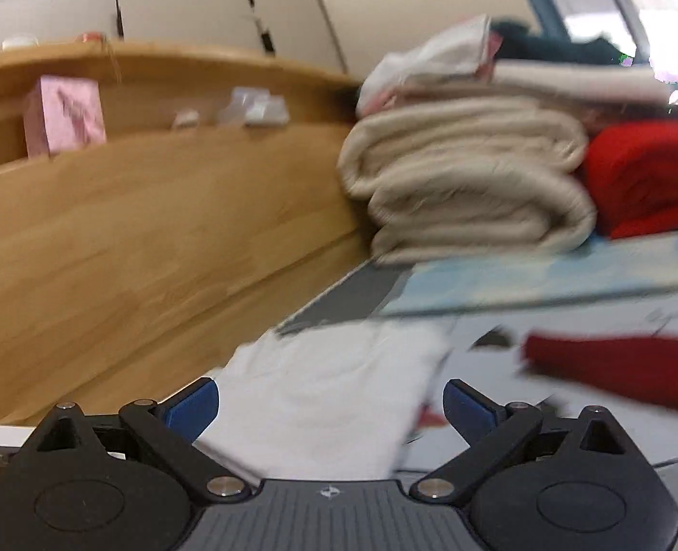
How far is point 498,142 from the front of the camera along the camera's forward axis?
0.693 meters

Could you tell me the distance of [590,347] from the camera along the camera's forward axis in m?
0.290

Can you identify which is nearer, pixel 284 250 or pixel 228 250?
pixel 228 250

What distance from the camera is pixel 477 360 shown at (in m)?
0.386

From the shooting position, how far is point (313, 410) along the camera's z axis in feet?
1.053

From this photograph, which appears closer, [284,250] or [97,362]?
[97,362]

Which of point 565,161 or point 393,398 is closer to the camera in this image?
point 393,398

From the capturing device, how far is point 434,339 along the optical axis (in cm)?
41.9

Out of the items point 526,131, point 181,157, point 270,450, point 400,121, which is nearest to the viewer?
point 270,450

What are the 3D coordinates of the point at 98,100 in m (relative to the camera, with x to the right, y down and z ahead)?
(-0.359, -0.271, 0.402)

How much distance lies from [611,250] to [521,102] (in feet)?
1.237

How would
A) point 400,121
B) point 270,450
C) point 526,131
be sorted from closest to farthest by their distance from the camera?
point 270,450, point 526,131, point 400,121

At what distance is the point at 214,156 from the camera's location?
57.4 cm

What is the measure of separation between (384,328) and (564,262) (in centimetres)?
42.0

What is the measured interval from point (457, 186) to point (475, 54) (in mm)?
358

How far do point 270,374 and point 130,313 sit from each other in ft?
0.690

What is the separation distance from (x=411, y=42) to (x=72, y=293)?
1351 mm

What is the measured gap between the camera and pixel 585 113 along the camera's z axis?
24.34 inches

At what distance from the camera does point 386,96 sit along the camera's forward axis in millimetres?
814

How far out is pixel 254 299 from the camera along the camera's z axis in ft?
2.035

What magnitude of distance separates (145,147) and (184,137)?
81mm

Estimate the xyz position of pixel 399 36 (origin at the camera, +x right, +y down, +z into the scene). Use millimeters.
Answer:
(236, -937, 1154)

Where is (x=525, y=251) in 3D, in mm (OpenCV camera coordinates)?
(385, -54, 669)
